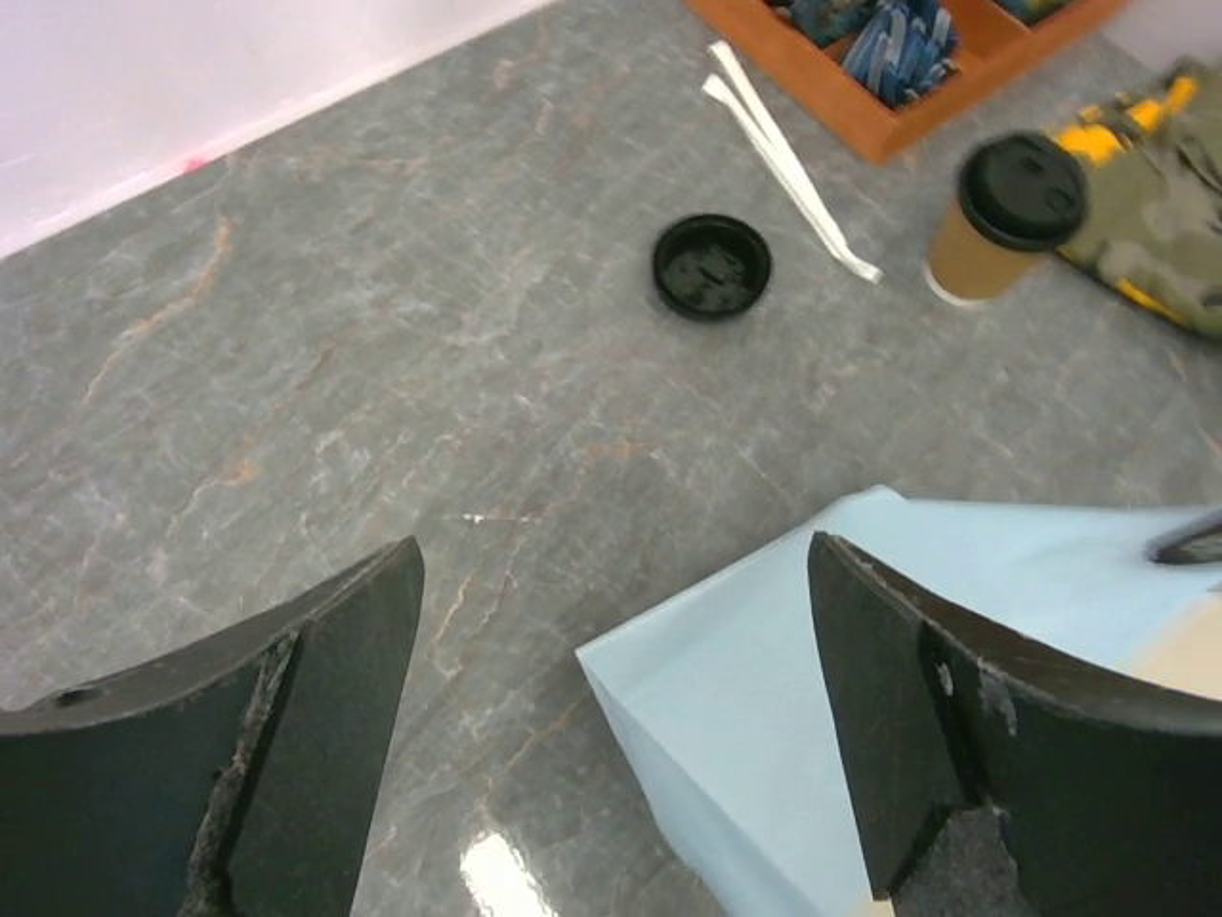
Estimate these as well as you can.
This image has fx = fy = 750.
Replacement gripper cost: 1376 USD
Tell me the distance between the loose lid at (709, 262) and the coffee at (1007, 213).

Roughly 20.4 centimetres.

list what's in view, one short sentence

There's a paper cup with a black lid, a separate black lid, two thin white paper-wrapped sticks, an orange-brown compartment tray with blue packets, a camouflage fabric item, a light blue sheet and two dark gripper fingers on a grey marbled surface.

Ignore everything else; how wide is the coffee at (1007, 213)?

About 7.3 centimetres, judging by the image.

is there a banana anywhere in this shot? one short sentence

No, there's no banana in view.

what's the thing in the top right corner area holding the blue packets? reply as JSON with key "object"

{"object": "orange-brown compartment tray"}

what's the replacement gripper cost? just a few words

1376 USD

